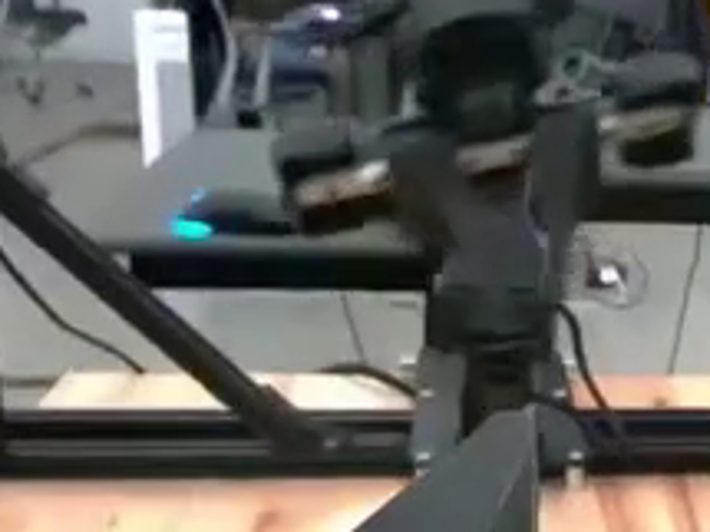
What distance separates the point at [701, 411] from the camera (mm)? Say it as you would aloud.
Eight hundred seven millimetres
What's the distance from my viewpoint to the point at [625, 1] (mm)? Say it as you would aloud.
One thousand one hundred one millimetres
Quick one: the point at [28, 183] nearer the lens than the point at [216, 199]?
Yes
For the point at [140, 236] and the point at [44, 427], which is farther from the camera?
The point at [140, 236]
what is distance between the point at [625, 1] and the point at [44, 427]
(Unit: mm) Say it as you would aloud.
Six hundred ninety-four millimetres
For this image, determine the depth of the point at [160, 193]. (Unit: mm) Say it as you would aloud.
One thousand two hundred seventy-seven millimetres
